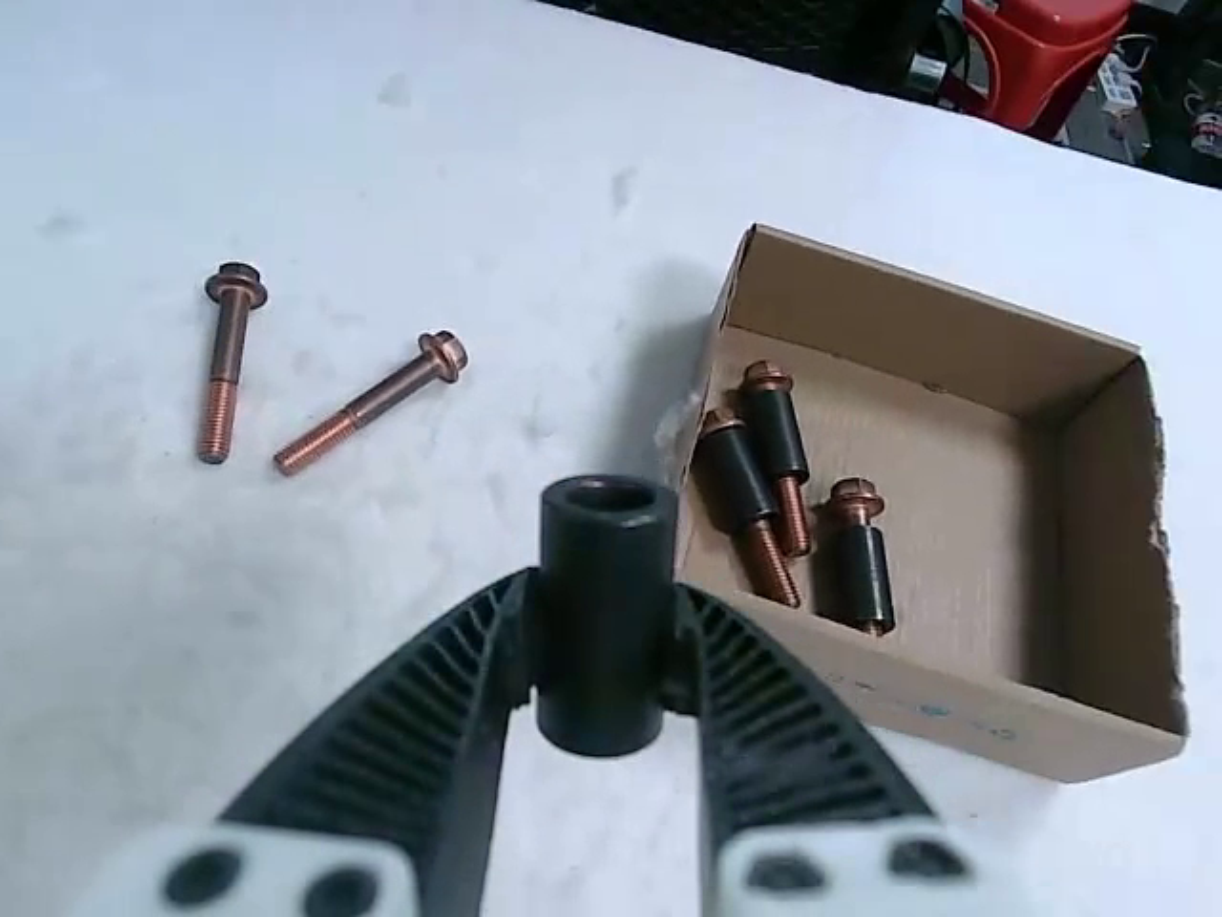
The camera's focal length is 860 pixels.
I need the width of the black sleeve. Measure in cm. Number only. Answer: 2.0
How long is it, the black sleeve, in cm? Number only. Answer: 4.3
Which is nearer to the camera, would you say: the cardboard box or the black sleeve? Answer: black sleeve
